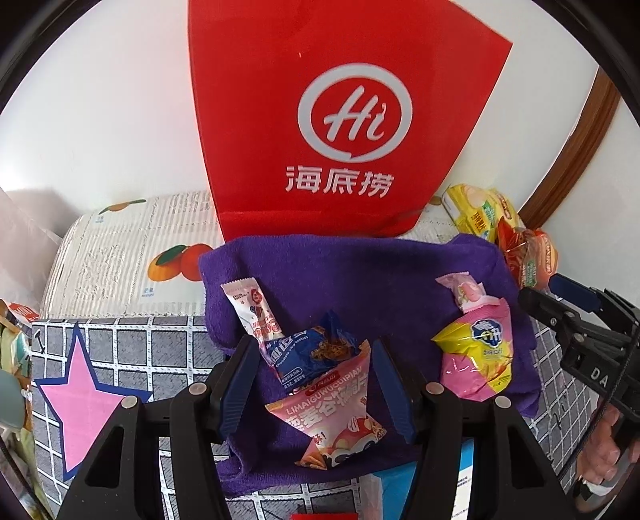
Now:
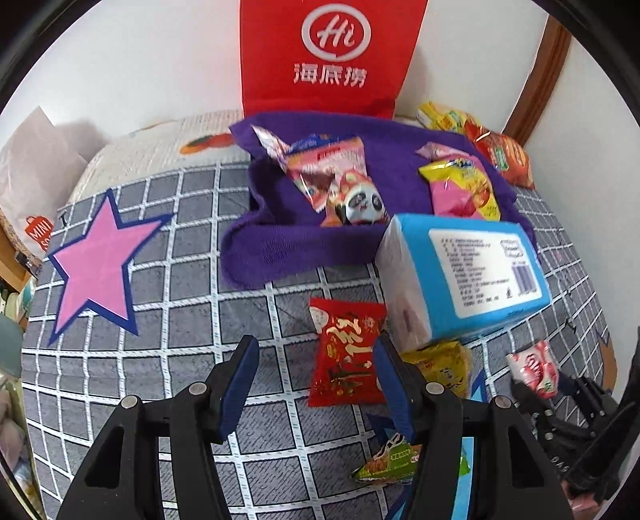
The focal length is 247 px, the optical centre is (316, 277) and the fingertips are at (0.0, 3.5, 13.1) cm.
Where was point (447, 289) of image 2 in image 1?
out of view
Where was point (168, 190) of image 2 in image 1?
[137, 354]
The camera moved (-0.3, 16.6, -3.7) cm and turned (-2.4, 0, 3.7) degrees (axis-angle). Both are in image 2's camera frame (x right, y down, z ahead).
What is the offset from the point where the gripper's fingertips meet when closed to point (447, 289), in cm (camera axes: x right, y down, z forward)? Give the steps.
Match in image 1: out of view, so can't triangulate
Depth ~ 13.3 cm
Right of the camera ~ 7.9 cm
Down from the camera ~ 0.7 cm
From the fingertips = (right, down, depth) - fingertips = (7.9, 0.7, 13.3) - (0.0, 3.5, 13.1) = (7.9, -2.8, 0.2) cm
If I closed now, would that point be between the fingertips? no
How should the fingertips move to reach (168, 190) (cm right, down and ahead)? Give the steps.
Match in image 1: (137, 354)
Lens distortion: too large to triangulate
Depth ~ 21.6 cm
Right of the camera ~ -15.7 cm
Down from the camera ~ -9.3 cm
From the fingertips = (right, down, depth) - fingertips = (-15.7, -9.3, 21.6) - (0.0, 3.5, 13.1) = (-15.7, -12.8, 8.5) cm
If I closed now, would that point be between the fingertips? no
